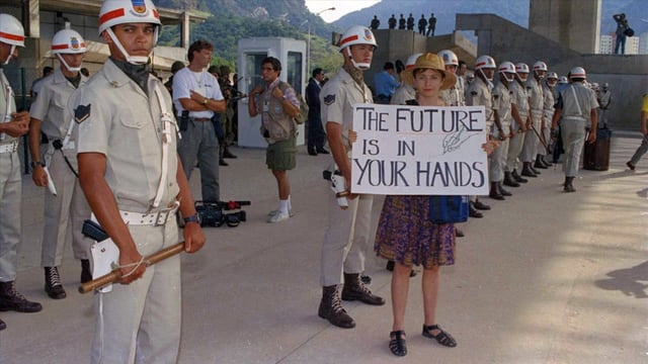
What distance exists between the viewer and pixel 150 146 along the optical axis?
3.05 meters

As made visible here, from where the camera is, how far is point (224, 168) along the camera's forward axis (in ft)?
43.2

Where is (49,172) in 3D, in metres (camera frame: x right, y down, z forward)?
(-2.18, -0.08, 5.41)

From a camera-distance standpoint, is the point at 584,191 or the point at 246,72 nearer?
the point at 584,191

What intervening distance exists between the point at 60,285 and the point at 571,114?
8794mm

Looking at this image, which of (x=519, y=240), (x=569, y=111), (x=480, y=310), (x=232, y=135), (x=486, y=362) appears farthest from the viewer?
(x=232, y=135)

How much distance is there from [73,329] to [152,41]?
8.12 feet

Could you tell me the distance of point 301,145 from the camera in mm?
18062

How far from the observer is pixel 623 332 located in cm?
495

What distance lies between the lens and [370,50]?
16.5ft

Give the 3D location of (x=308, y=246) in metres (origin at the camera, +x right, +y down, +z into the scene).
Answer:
(-0.17, 0.69, 7.32)

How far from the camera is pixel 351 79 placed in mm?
5035

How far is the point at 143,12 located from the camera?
3.03 metres

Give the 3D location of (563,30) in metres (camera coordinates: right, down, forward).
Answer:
(13.39, -8.47, 38.12)

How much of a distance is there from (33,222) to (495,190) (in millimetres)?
6670

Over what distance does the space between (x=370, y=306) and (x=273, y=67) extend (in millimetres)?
4033

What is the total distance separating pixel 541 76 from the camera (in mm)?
13219

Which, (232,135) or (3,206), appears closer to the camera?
(3,206)

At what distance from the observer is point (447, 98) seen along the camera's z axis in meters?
8.48

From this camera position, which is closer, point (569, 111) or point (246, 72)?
point (569, 111)

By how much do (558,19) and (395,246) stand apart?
37.2 metres

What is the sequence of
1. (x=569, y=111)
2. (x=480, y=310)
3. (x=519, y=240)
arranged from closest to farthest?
(x=480, y=310), (x=519, y=240), (x=569, y=111)

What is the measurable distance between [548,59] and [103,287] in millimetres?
31660
